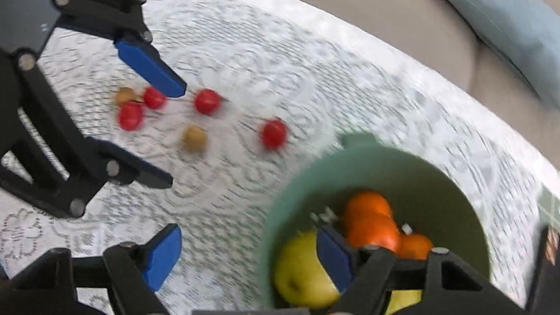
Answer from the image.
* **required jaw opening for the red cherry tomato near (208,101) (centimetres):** 2.9
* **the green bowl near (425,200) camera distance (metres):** 0.253
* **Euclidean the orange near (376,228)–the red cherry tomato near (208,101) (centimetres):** 21.8
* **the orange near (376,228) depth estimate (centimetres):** 22.3
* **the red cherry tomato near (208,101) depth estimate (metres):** 0.341
